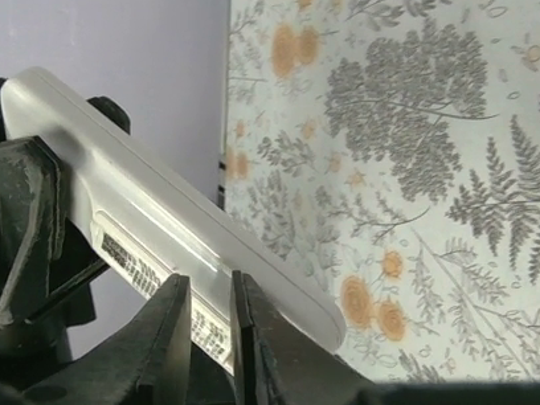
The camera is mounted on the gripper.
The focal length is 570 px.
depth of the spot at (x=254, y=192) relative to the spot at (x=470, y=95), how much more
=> 25.7cm
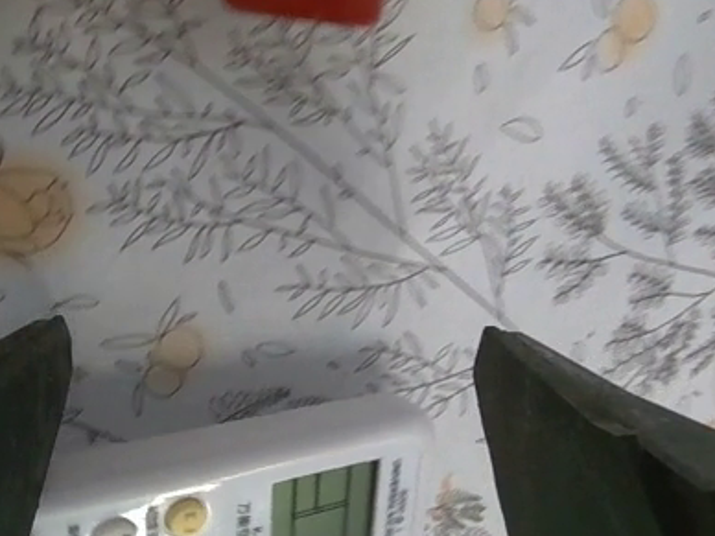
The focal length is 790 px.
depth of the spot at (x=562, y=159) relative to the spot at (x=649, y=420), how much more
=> 9.1cm
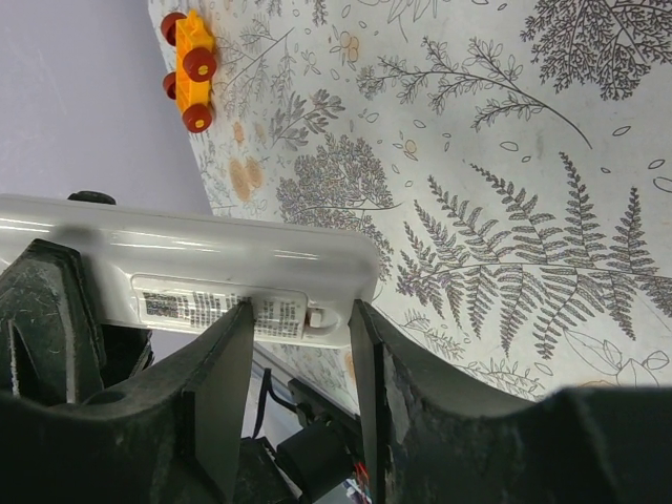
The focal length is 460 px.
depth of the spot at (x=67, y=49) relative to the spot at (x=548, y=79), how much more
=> 36.0cm
